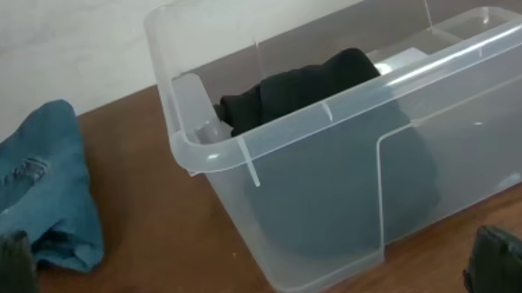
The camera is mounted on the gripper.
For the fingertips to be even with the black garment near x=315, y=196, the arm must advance 11.6 cm.
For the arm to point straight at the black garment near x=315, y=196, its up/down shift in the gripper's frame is 7.9 cm down.
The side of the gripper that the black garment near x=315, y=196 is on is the right.
